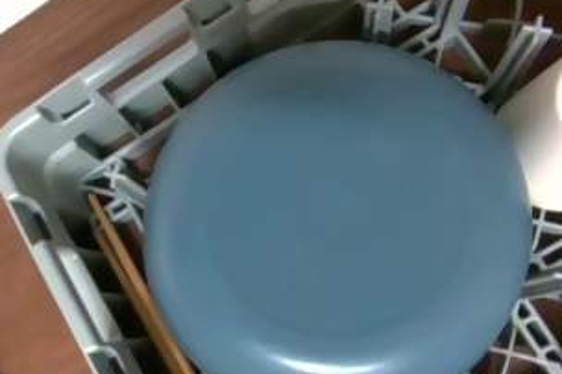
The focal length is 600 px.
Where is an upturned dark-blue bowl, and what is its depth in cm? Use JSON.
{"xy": [335, 221], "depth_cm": 27.2}
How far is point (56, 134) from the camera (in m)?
0.353
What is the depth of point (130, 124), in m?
0.383
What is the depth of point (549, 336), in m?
0.333
